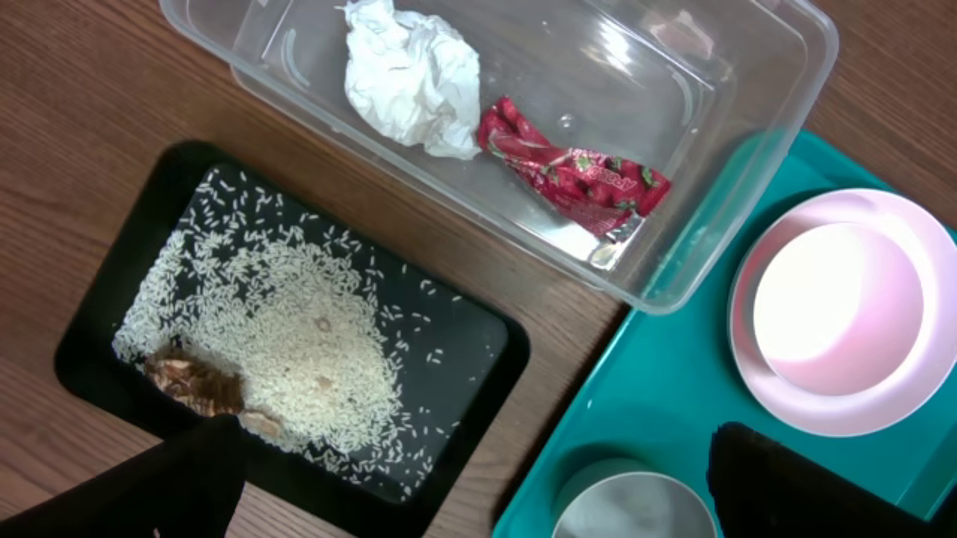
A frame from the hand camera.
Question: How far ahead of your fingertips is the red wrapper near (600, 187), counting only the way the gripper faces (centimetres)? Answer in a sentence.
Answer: The gripper's remaining advance to be level with the red wrapper near (600, 187) is 22.8 centimetres.

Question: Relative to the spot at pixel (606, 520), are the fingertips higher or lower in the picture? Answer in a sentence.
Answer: The fingertips are higher in the picture.

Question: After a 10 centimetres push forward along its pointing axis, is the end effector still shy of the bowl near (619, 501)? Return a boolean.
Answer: true

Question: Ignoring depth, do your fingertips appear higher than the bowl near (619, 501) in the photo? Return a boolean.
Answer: True.

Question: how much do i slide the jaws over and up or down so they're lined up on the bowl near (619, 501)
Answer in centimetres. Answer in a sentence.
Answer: To center the bowl near (619, 501) on the tool axis, the gripper moves 10.9 centimetres right and 25.4 centimetres down.

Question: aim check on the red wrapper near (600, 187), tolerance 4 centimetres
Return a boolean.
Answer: false

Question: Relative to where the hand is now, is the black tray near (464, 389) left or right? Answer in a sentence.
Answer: The lateral correction needed for the black tray near (464, 389) is to the left.

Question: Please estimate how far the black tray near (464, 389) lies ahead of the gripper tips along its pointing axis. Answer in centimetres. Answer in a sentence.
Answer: In the pointing direction, the distance still to close between the jaws and the black tray near (464, 389) is 21.8 centimetres.

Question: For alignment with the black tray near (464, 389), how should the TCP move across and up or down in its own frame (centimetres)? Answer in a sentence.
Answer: In the end effector's frame, pointing the fingers straight at the black tray near (464, 389) calls for a shift of 1.1 centimetres left and 16.9 centimetres down.

